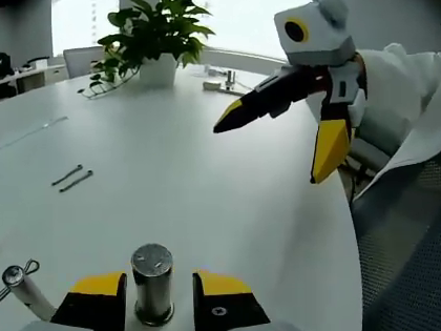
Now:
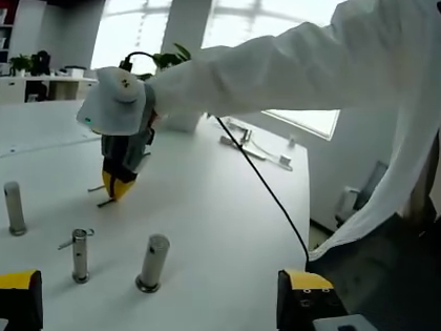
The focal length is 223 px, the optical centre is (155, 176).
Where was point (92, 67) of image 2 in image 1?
[55, 54]
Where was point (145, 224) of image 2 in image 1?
[133, 212]
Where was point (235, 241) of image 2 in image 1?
[261, 204]
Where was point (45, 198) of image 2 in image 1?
[1, 210]
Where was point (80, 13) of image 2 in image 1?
[29, 6]
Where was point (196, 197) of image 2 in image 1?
[194, 155]
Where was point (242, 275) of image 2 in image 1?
[284, 254]
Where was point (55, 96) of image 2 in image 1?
[23, 91]
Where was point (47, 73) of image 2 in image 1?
[11, 73]
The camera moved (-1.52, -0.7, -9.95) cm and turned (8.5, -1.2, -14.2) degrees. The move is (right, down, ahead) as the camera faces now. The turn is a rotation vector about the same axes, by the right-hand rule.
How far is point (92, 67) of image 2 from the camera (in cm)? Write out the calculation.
Same point in image 1: (55, 54)
Lens distortion: too large to triangulate
Depth by eye ≈ 386.7 cm
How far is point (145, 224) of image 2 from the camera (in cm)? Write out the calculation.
Same point in image 1: (133, 212)
Lens distortion: small
With the camera's turn undone = (133, 212) rotated by (-8.5, 1.2, 14.2) degrees = (124, 240)
Shift in x = 124 - 145 = -21 px
Pixels from centre = 124 - 155 = -31 px
Depth = (focal length × move right - pixels from centre × move ahead) / shift = (223 × (-1.52) - (-31) × (-9.95)) / (-21) = (-338.96 - 308.45) / (-21) = -647.41 / (-21) = 30.8 cm
